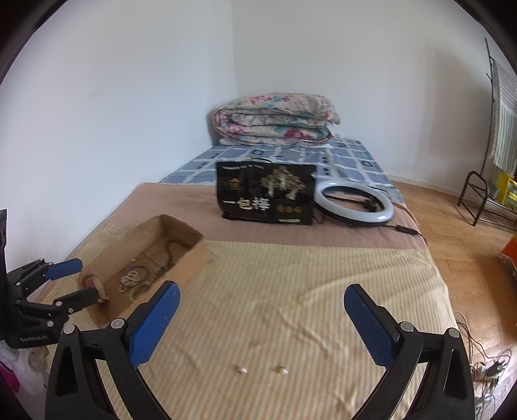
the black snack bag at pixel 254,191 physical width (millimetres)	142
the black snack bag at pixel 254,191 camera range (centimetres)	45.9
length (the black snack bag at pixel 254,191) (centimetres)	22.8
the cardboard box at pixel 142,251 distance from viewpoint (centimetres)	40.2
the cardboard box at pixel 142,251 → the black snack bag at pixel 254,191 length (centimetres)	30.0
